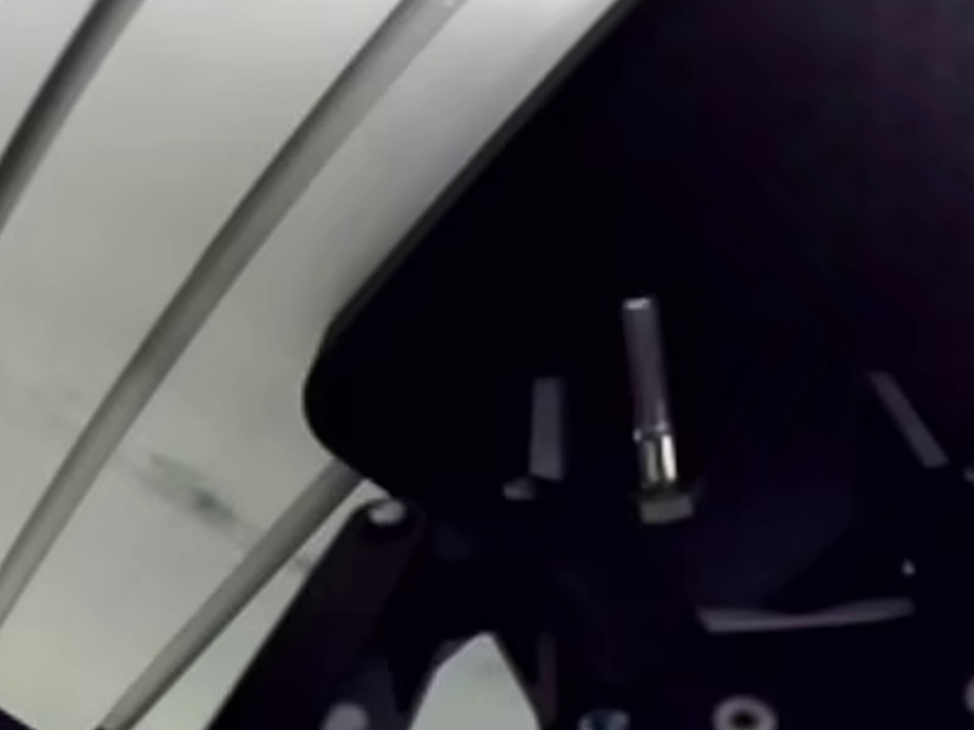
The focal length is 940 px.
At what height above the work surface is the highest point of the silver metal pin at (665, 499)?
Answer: about 22 millimeters
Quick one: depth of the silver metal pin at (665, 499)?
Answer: about 188 millimeters
